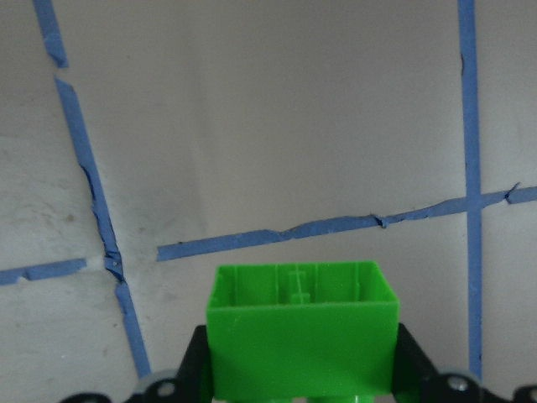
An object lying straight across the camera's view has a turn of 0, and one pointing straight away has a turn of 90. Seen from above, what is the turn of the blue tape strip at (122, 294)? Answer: roughly 81 degrees
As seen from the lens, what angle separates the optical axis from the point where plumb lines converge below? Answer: roughly 15 degrees
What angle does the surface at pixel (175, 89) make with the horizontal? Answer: roughly 0 degrees
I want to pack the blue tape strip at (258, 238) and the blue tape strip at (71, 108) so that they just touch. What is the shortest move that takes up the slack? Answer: roughly 22 millimeters
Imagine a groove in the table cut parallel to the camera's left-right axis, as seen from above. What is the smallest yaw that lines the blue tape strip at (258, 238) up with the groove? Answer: roughly 8 degrees
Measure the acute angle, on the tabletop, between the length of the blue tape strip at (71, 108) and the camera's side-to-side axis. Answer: roughly 81 degrees
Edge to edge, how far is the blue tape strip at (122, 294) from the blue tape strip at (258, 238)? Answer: roughly 27 millimeters
